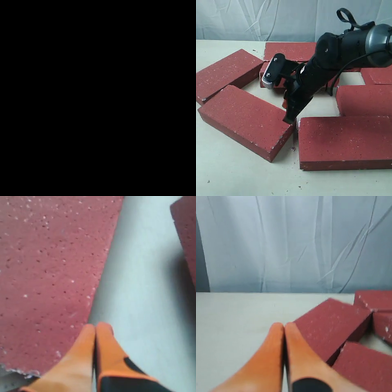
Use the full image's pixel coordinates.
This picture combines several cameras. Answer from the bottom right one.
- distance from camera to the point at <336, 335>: 16 inches
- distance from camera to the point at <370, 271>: 29 inches
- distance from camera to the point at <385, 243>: 28 inches
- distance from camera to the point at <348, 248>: 28 inches
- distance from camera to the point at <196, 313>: 23 inches
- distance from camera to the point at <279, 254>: 28 inches
